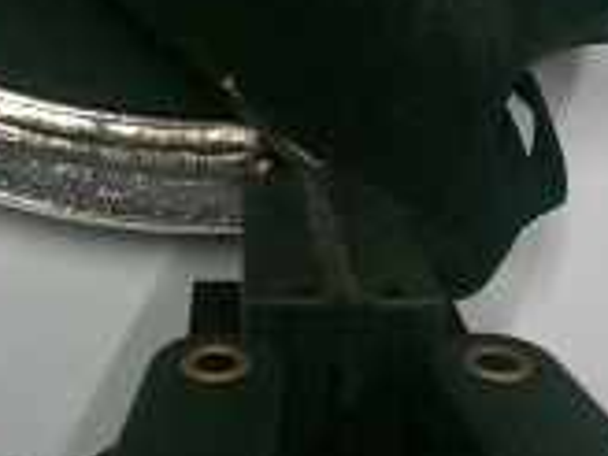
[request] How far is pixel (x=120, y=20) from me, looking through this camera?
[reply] 4.6 in
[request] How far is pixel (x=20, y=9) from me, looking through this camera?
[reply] 4.4 in
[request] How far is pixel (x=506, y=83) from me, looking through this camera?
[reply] 4.3 in
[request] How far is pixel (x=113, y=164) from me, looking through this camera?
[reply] 4.0 in
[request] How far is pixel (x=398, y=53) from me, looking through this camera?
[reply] 4.4 in
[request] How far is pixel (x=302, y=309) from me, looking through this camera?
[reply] 2.8 in
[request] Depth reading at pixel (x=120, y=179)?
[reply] 4.0 in
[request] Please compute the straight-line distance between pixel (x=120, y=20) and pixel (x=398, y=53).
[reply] 1.6 in
